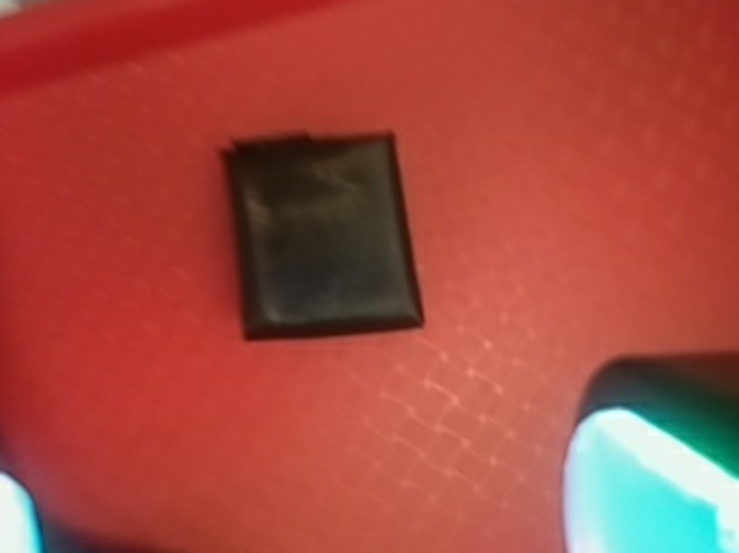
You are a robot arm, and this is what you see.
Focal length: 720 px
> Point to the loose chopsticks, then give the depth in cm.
not visible
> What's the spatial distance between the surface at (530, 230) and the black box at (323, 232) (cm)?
5.8cm
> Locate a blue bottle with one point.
not in view
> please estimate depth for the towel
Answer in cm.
not visible
